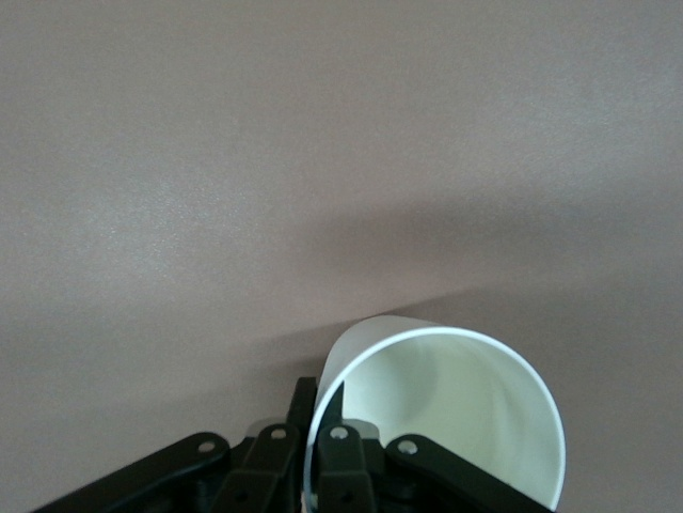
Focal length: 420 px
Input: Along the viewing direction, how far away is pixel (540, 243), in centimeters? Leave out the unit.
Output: 19.6
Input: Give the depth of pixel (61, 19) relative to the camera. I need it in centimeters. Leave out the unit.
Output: 18.3
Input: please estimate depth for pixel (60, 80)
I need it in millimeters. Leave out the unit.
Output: 185
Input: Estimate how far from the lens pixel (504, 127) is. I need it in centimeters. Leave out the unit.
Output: 19.1
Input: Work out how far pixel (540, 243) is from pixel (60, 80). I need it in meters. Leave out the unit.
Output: 0.234
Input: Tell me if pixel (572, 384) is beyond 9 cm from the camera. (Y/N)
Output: Y
